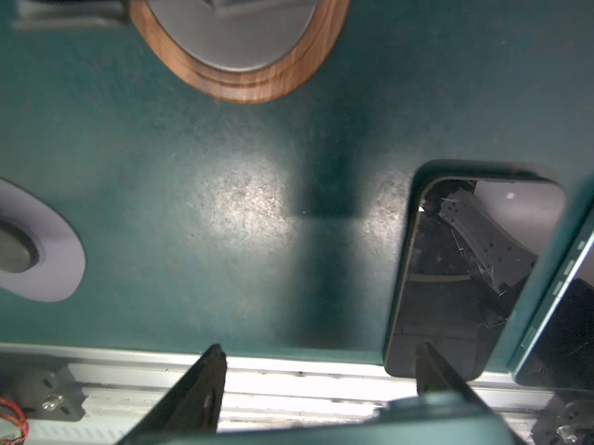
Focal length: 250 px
As seen in the photo, which lies farther from the camera: pixel x=304, y=293 or pixel x=181, y=320?
1) pixel x=181, y=320
2) pixel x=304, y=293
1) pixel x=181, y=320

Which is nearer to the camera, would you say: pixel x=369, y=264 or pixel x=507, y=375?
1) pixel x=369, y=264
2) pixel x=507, y=375
1) pixel x=369, y=264

I'm checking: pixel x=65, y=235 further than 41 centimetres from the camera?
1) Yes
2) No
2) No

